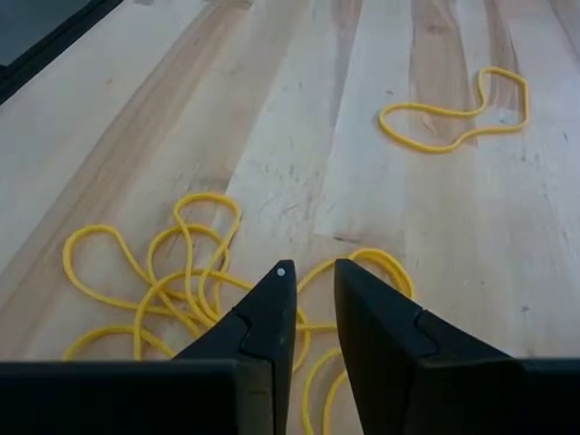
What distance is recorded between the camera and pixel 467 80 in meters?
0.287

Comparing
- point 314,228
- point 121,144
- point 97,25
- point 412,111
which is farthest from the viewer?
point 97,25

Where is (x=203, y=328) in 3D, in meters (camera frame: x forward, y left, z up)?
(0.150, 0.033, -0.042)

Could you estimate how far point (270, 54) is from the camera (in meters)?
0.282

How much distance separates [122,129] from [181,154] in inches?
1.51

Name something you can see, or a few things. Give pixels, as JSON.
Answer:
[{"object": "lone rubber band", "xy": [457, 115]}]

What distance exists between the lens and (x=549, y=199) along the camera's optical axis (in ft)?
0.713

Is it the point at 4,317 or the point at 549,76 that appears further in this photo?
the point at 549,76

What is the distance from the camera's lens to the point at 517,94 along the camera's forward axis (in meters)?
0.282

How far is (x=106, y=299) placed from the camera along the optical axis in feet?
0.503

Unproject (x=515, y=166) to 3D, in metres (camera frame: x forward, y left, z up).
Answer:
(0.232, -0.132, 0.030)

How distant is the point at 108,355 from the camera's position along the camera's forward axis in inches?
5.55

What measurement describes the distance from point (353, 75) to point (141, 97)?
14.1 cm

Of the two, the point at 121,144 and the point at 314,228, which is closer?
the point at 314,228

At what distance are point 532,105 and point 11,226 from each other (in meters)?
0.320

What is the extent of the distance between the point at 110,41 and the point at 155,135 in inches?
4.27

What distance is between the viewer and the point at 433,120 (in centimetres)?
25.3

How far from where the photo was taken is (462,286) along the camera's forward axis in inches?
6.93
